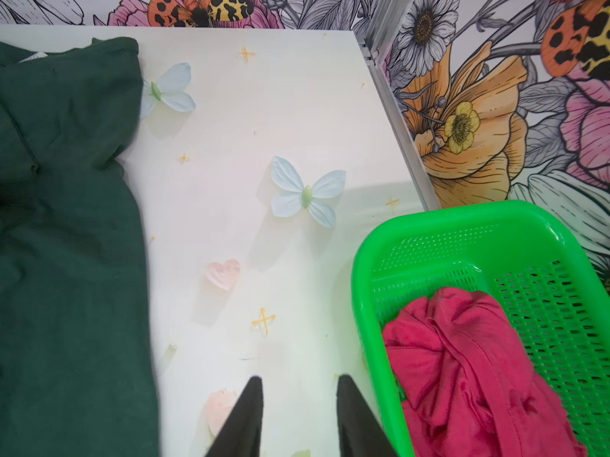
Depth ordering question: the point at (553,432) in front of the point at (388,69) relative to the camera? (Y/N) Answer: Y
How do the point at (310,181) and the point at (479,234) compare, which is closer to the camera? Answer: The point at (479,234)
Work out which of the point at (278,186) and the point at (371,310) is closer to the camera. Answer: The point at (371,310)
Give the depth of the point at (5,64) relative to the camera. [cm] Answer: 30.7 centimeters
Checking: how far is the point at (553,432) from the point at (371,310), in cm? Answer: 22.6 centimeters
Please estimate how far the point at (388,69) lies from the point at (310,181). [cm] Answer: 30.7 centimeters
